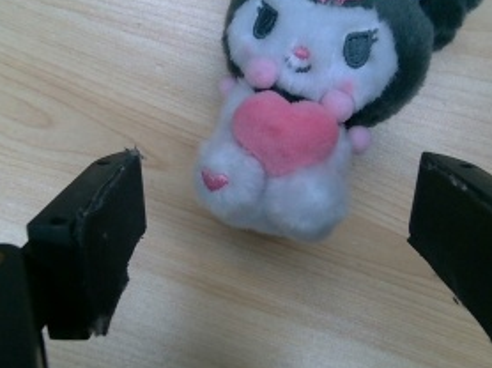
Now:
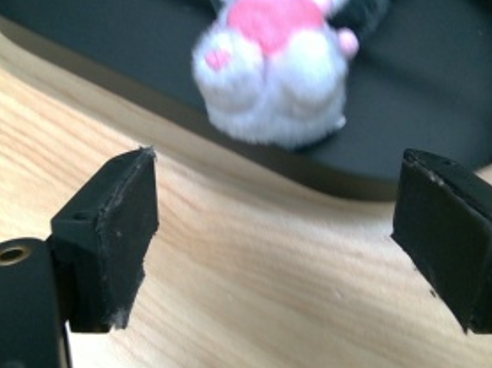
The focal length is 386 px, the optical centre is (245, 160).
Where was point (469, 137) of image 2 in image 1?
out of view
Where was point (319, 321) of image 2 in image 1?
[100, 19]
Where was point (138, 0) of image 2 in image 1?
out of view
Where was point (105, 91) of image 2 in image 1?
out of view
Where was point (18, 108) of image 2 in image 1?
out of view
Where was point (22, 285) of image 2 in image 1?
on the gripper
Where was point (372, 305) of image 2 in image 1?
[147, 1]
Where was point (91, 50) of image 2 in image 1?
out of view
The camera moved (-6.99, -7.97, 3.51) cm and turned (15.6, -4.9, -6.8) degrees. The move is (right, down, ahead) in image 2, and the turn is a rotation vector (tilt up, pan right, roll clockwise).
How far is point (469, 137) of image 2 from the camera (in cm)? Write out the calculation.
Same point in image 1: out of view, so can't triangulate
Estimated depth ~ 16.9 cm
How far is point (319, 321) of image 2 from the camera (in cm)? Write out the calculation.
Same point in image 1: (100, 19)
Lens distortion: small
Corrected for the turn = (100, 19) rotated by (-15.6, 4.9, 6.8) degrees = (154, 119)
Shift in y = 119 - 321 = -202 px
Pixels from centre = 119 - 160 = -41 px
Depth = (focal length * move down - pixels from centre * move ahead) / shift = (386 * (-7.97) - (-41) * 3.51) / (-202) = (-3076.42 - (-143.91)) / (-202) = -2932.51 / (-202) = 14.5 cm
